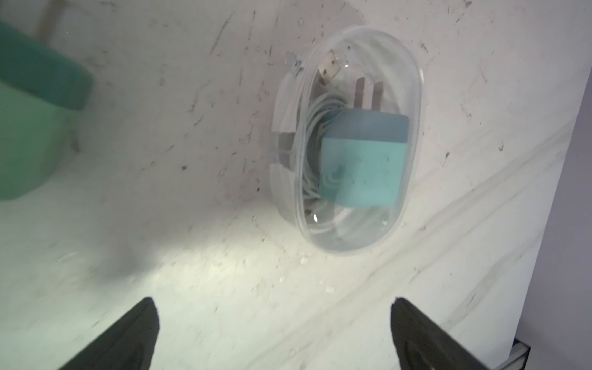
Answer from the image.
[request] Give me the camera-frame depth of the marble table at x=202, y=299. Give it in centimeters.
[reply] 12.6 centimeters
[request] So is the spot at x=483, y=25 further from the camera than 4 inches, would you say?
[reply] yes
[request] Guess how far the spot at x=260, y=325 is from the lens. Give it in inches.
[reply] 5.9 inches
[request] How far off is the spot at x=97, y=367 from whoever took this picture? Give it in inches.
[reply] 2.4 inches
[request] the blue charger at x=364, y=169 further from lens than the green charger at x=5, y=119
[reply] yes
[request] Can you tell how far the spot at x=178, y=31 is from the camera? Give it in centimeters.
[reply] 9.6 centimeters
